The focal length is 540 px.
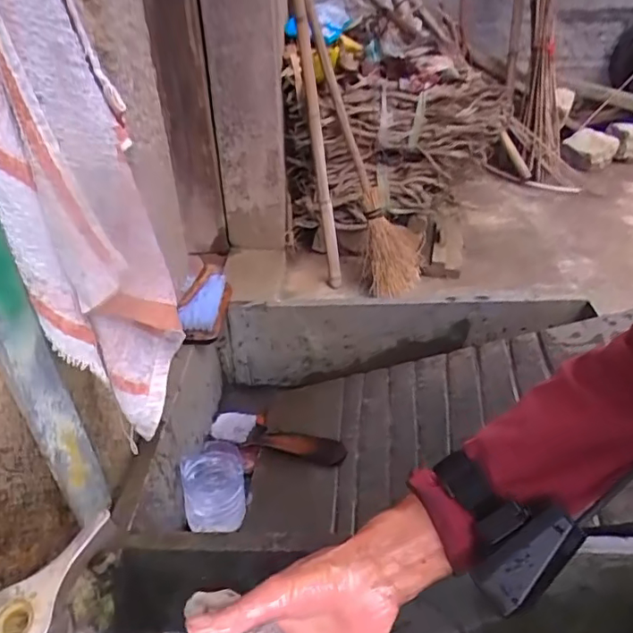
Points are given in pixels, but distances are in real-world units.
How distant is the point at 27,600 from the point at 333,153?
1988 millimetres

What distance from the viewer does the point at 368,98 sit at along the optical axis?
6.574 ft

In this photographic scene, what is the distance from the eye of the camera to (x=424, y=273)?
2.12m

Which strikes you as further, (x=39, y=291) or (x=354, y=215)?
(x=354, y=215)

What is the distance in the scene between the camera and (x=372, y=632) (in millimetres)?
365

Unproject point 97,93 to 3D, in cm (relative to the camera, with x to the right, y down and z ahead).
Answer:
(-14.4, -14.6, 35.7)

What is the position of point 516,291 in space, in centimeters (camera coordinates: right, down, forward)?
(76.3, -9.7, 208.0)

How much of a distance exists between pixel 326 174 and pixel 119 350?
5.632 ft

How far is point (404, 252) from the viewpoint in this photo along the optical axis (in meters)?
2.09

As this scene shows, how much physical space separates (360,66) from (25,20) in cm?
191.7

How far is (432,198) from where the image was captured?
87.54 inches

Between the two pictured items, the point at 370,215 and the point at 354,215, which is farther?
the point at 354,215

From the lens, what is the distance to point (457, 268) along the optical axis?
227.8 cm

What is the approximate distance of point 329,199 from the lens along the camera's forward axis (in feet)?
6.79

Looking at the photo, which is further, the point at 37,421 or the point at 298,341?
the point at 298,341

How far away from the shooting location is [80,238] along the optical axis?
361mm

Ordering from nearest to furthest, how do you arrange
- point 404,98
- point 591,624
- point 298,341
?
point 591,624
point 298,341
point 404,98

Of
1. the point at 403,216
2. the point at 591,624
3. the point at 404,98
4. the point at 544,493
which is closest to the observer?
the point at 544,493

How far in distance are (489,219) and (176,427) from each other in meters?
2.40

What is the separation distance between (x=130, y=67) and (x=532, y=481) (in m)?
0.53

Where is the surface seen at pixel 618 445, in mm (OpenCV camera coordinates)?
(189, 81, 340)

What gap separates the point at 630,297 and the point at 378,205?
109.2cm

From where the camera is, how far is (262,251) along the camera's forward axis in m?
2.32
